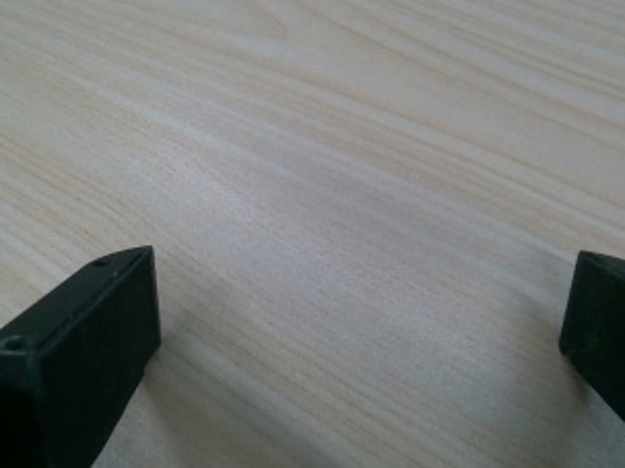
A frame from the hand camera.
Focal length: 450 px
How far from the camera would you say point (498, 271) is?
0.109 meters
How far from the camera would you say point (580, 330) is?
0.081 meters
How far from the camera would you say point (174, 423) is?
0.094 meters
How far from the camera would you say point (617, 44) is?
0.143 meters
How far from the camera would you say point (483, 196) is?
0.118 meters
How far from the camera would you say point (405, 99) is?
0.133 meters
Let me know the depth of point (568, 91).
0.134 meters
